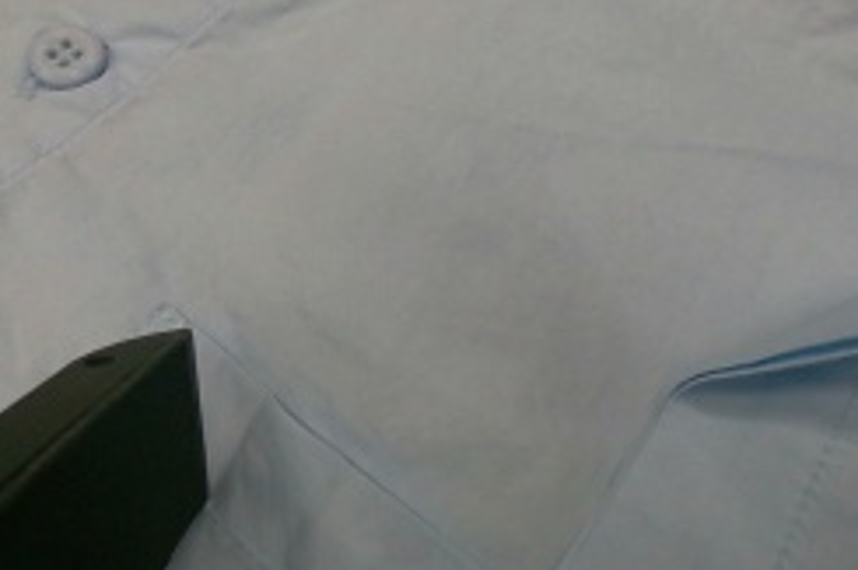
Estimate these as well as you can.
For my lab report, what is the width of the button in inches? 0.5
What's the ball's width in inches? Not visible
